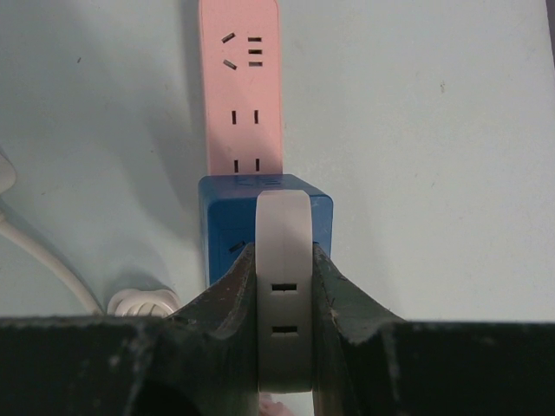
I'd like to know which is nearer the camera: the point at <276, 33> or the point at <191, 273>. The point at <276, 33>
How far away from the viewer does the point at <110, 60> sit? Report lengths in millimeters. Around 213 mm
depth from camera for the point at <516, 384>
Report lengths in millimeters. Around 31 mm
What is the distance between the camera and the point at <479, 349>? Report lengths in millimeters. Around 33 mm
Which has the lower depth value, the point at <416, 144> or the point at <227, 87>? The point at <227, 87>
